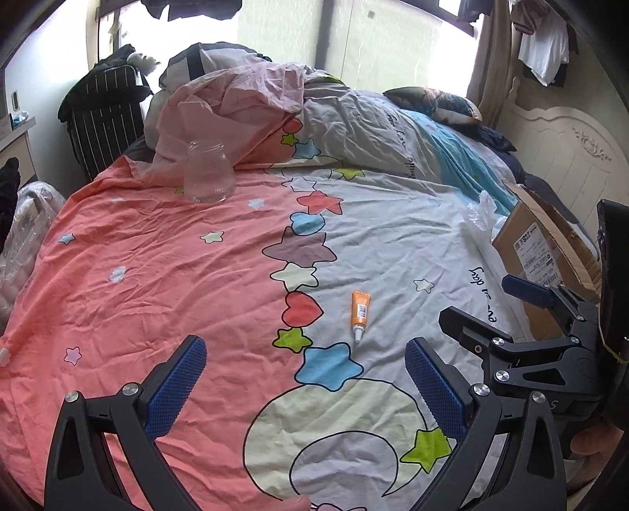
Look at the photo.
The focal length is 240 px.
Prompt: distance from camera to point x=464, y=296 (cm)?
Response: about 31.0 centimeters

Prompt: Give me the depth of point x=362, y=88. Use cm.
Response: about 108.5 centimeters

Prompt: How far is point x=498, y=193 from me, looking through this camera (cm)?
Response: about 54.9 centimeters

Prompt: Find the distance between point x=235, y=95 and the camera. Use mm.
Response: about 382 millimeters

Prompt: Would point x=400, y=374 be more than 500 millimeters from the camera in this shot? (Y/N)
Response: N

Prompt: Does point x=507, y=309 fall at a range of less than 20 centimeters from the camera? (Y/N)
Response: N

